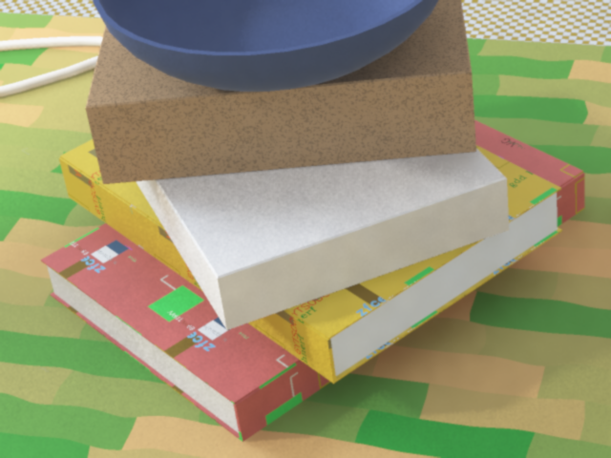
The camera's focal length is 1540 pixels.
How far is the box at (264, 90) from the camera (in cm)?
75.4
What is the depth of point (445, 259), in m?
0.756
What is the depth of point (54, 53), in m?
1.080
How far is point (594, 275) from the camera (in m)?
0.817
